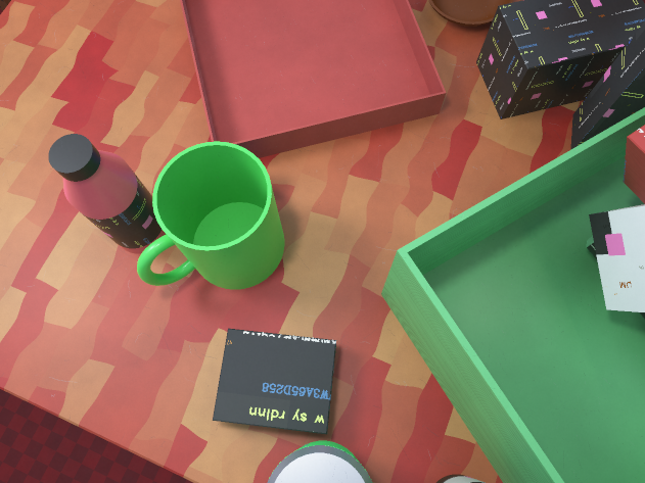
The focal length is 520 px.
Prompt: The point at (467, 14) is it farther from camera than the point at (213, 223)?
Response: Yes.

Prompt: How far back from the lens is the point at (231, 213), in centimeters? Use a full sentence.
Response: The camera sees the point at (231, 213) at a depth of 48.2 centimeters.

Prompt: Which one is closer up, the box at pixel (557, 45) or the point at (295, 34)? Use a full sentence.
Response: Of the two, the box at pixel (557, 45) and the point at (295, 34), the one nearest the camera is the box at pixel (557, 45).

Prompt: Need depth of the point at (481, 391) from the camera. Give it in centimeters. Use a full sentence.
Response: The point at (481, 391) has a depth from the camera of 33.4 centimeters.

